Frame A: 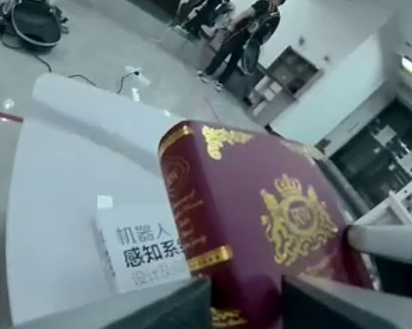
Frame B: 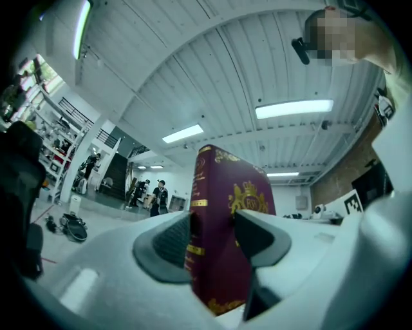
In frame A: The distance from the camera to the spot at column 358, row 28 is 7.7 feet.
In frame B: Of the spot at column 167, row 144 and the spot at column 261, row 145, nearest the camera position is the spot at column 261, row 145.
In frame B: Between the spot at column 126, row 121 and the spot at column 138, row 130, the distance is 1.6 feet.
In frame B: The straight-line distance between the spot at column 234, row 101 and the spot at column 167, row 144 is 8.8 feet.
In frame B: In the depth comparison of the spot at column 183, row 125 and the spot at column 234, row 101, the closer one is the spot at column 234, row 101.
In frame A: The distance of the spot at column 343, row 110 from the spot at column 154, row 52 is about 11.1 feet.
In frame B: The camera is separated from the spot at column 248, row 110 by 5.4 feet.
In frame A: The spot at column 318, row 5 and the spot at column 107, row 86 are 12.5 feet apart.
